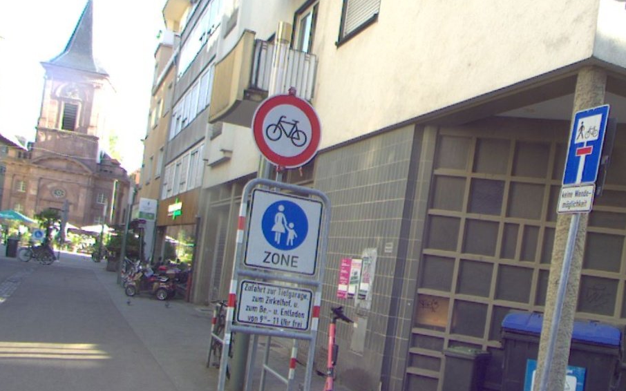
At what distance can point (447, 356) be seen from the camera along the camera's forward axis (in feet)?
26.2

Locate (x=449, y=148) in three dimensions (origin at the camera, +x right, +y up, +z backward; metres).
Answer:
(1.79, 0.59, -8.88)

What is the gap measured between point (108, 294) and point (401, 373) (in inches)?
648

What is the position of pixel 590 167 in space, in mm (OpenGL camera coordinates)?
(2263, 224, -5459)

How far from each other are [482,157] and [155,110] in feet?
124

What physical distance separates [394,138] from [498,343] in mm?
3107

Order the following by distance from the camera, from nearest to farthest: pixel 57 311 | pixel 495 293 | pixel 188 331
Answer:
pixel 495 293, pixel 188 331, pixel 57 311

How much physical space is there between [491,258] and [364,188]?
2529mm

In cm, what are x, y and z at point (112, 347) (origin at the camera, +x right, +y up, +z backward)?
(-321, -237, -1110)

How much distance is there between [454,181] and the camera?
8774mm

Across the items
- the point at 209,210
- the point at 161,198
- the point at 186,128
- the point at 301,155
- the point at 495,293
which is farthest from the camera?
the point at 161,198

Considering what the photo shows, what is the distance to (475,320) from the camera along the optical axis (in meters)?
8.43

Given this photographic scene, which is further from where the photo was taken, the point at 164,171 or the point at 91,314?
the point at 164,171

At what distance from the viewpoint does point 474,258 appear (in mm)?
8518

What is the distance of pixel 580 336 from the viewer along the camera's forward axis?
6.70 m

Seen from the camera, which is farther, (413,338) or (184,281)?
(184,281)

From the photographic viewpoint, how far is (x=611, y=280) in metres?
7.77

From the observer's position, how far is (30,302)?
17.6 metres

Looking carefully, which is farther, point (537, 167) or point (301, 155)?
point (537, 167)

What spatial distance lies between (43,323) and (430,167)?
8.33m

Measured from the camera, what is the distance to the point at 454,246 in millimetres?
8716

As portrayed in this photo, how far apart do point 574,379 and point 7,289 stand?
1820 cm

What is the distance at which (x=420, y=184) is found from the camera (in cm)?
889
